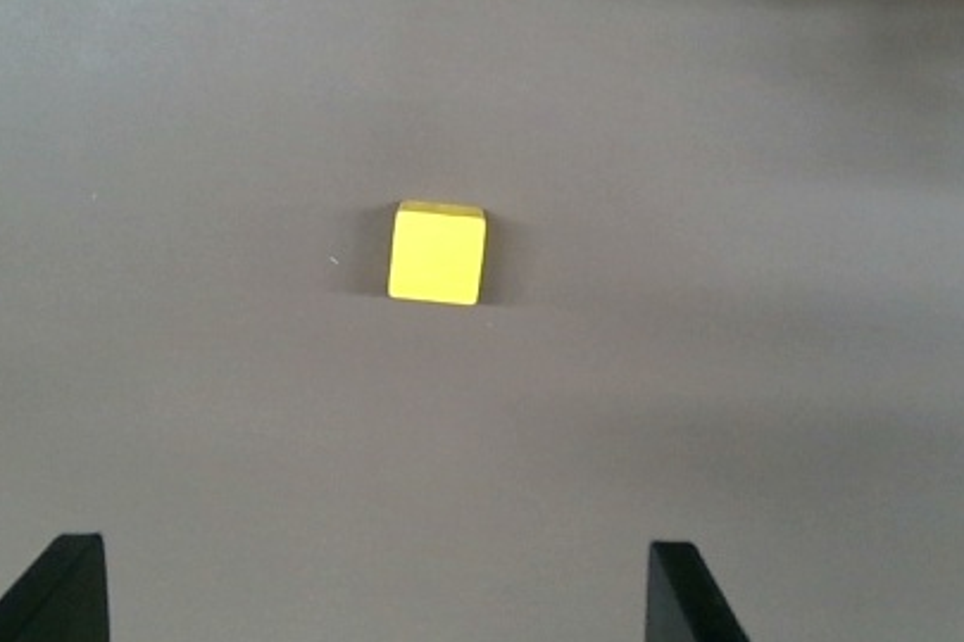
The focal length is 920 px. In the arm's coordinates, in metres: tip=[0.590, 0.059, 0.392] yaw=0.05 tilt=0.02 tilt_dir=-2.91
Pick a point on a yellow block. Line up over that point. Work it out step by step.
Yellow block: at (436, 255)
Where the gripper would land: (434, 263)
Offset right in the picture ≈ 0.001 m
Offset up in the picture ≈ 0.005 m
Picture right, in the arm's axes = (cos(yaw), sin(yaw)) = (cos(0.05), sin(0.05)) = (0.999, 0.050)
Picture up, in the arm's axes = (-sin(yaw), cos(yaw)) = (-0.050, 0.999)
Move = offset right × picture right + offset up × picture up = 0.001 × (0.999, 0.050) + 0.005 × (-0.050, 0.999) = (0.001, 0.005) m
Goal = tip + move = (0.590, 0.059) + (0.001, 0.005) = (0.591, 0.064) m
Distance to move = √(0.001² + 0.005²) = 0.005 m
Lined up before moving (within 0.02 m)? 0.005 < 0.02, so yes
